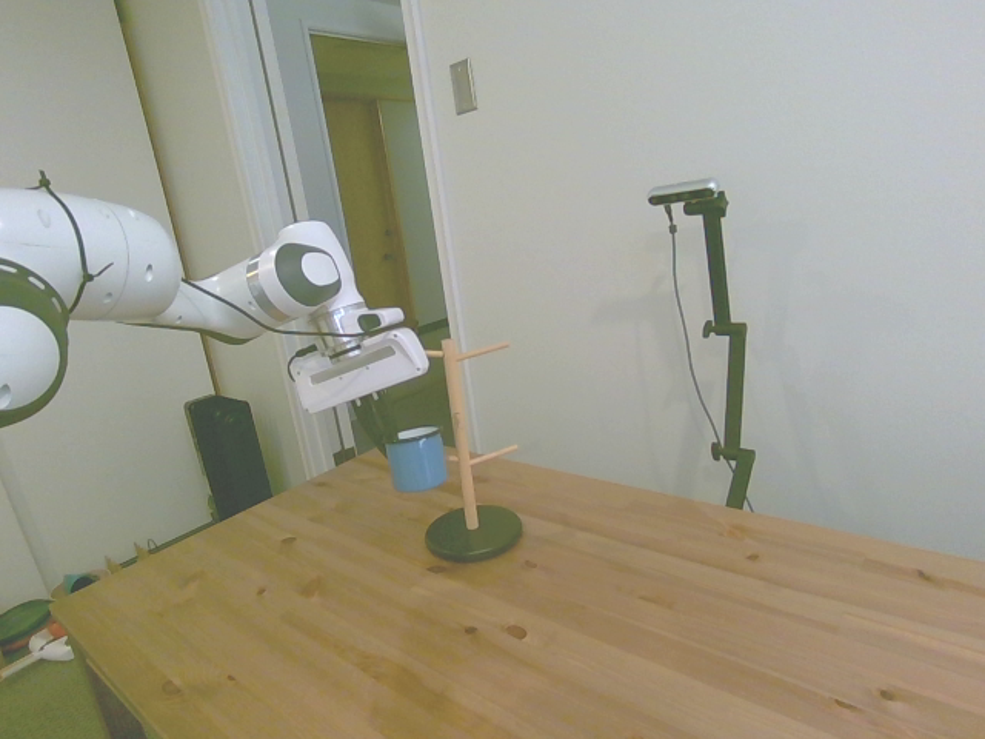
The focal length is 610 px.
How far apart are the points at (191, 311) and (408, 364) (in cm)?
27.7
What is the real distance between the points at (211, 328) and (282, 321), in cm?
8.8
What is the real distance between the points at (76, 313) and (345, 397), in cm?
39.4
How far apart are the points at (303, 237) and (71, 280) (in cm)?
34.1
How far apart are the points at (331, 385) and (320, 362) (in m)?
0.036
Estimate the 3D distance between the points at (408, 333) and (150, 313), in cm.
33.8
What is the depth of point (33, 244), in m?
0.465
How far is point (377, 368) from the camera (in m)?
0.856
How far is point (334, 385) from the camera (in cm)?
87.5
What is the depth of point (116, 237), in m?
0.521
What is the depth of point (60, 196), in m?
0.504
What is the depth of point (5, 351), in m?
0.392
